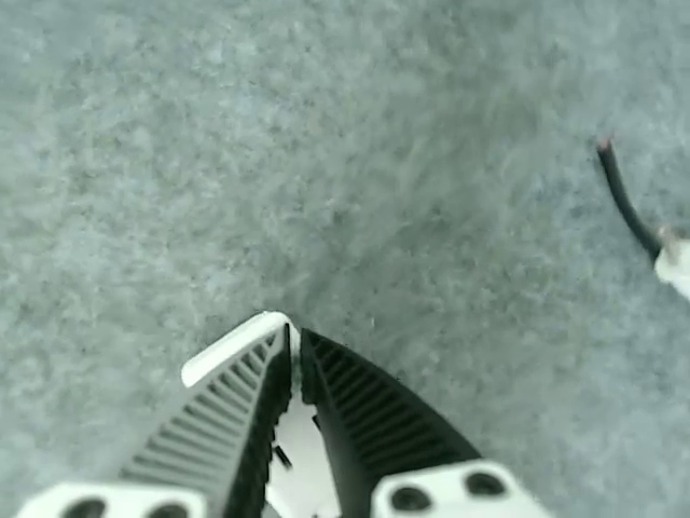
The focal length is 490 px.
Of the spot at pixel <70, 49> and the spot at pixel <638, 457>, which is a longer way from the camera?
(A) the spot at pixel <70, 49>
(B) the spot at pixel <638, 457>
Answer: B
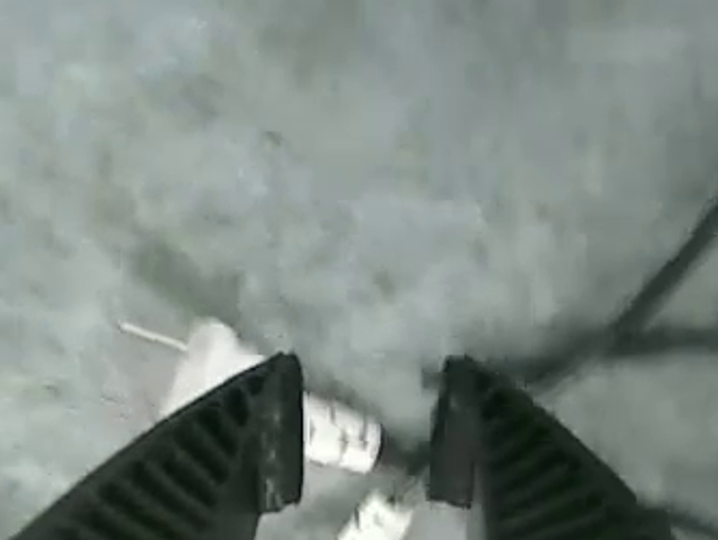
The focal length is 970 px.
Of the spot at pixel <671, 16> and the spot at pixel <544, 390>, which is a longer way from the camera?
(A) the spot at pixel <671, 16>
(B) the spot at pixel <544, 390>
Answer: B
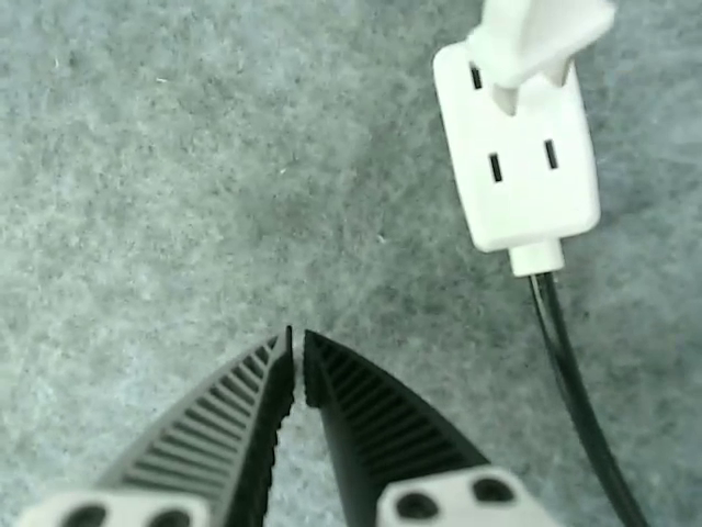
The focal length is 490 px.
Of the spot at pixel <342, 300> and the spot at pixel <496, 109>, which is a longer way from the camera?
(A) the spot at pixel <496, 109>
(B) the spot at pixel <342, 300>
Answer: B
